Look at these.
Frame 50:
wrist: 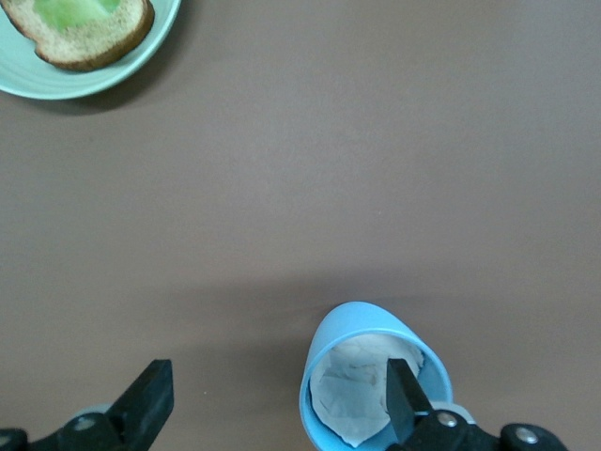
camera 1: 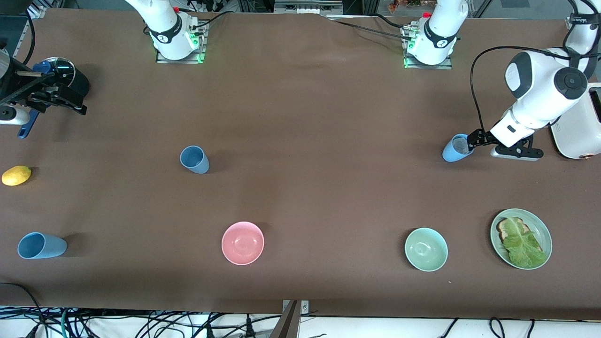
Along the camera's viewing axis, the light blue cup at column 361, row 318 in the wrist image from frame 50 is 9 inches out.
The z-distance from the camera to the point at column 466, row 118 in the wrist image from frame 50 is 11 inches.
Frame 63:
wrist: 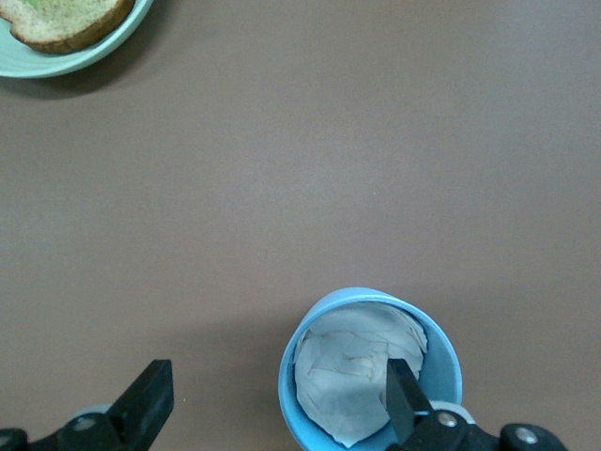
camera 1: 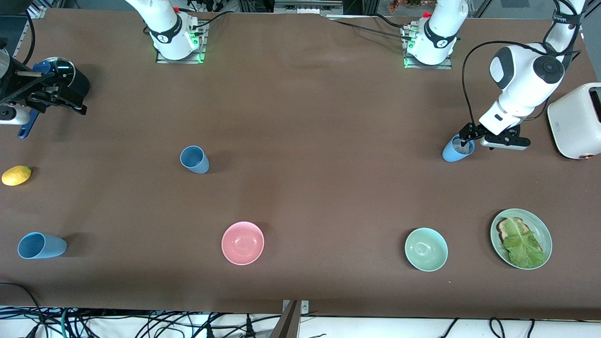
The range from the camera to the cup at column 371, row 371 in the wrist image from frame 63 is 7 inches.
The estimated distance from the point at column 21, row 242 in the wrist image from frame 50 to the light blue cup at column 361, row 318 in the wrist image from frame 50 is 11 inches.
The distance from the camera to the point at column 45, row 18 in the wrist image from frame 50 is 10 inches.
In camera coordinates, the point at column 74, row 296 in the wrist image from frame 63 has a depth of 11 inches.
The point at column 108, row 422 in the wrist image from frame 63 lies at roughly 4 inches from the camera.
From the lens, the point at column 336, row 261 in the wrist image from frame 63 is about 10 inches away.
